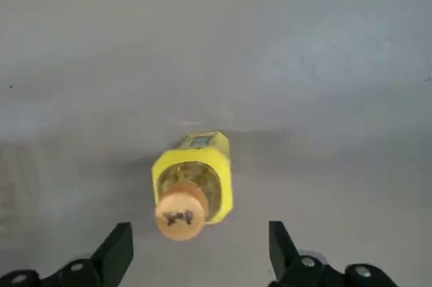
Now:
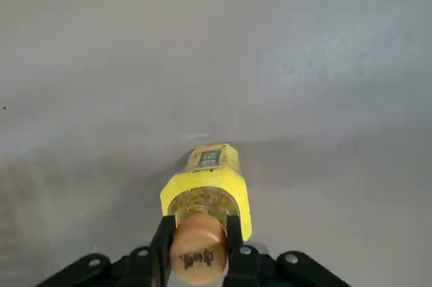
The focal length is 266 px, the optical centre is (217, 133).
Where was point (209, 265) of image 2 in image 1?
[189, 223]
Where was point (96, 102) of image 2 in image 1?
[96, 87]
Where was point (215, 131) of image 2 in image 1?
[207, 120]
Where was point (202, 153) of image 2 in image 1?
[194, 138]
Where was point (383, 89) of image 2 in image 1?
[367, 88]
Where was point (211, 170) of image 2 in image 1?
[199, 148]
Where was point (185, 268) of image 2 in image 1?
[168, 224]
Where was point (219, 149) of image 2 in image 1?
[210, 135]
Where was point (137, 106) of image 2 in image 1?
[135, 92]
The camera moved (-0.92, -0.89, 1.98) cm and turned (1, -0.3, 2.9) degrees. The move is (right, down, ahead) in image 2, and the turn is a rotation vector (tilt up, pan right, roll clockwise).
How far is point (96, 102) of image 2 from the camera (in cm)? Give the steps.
Match in image 1: (96, 87)
Lens distortion: small
With the camera's turn undone = (96, 87) rotated by (-1, 0.3, -2.9) degrees = (96, 98)
Parallax in y = 98 − 102 = -4 px, too small to triangulate
Estimated depth ≈ 34.6 cm
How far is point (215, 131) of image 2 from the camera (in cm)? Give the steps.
Match in image 1: (207, 120)
Lens distortion: small
With the camera's turn undone = (207, 120) rotated by (-1, 0.3, -2.9) degrees = (208, 125)
Parallax in x = 208 − 215 = -7 px, too small to triangulate
Estimated depth ≈ 34.2 cm
